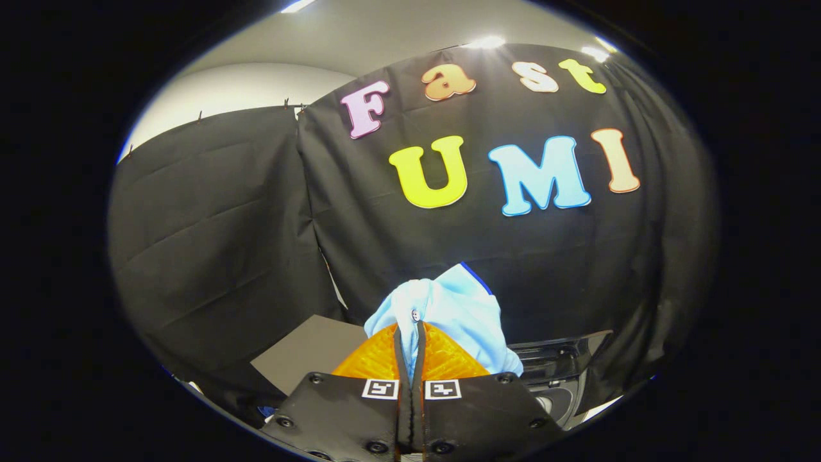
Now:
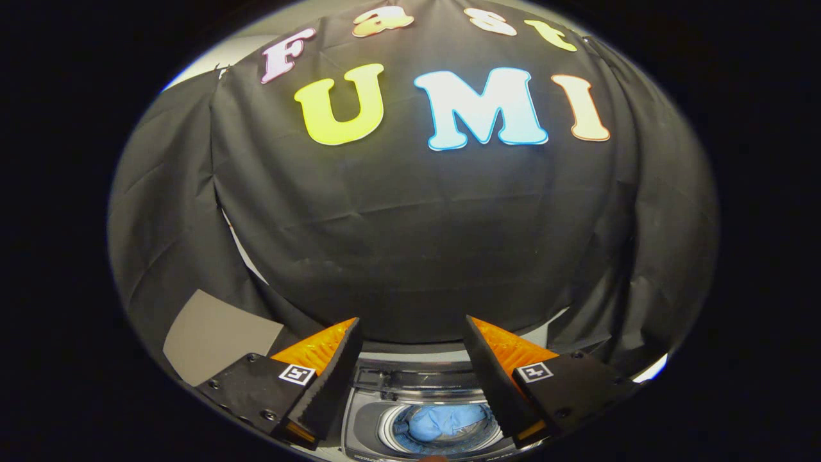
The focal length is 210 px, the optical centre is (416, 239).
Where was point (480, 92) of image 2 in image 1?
[539, 164]
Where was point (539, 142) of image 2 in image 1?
[584, 204]
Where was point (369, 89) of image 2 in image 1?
[453, 161]
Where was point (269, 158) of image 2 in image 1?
[369, 213]
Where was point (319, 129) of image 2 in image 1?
[415, 194]
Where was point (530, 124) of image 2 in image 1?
[577, 189]
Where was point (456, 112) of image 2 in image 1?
[522, 183]
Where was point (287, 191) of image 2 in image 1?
[386, 242]
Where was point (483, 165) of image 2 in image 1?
[543, 226]
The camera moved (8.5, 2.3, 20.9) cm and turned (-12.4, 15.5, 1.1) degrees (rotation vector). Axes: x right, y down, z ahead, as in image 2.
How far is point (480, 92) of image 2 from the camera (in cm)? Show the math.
Same point in image 1: (539, 164)
Lens distortion: too large to triangulate
Depth ≈ 43.1 cm
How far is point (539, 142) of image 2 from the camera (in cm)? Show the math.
Same point in image 1: (584, 204)
Lens distortion: too large to triangulate
Depth ≈ 48.0 cm
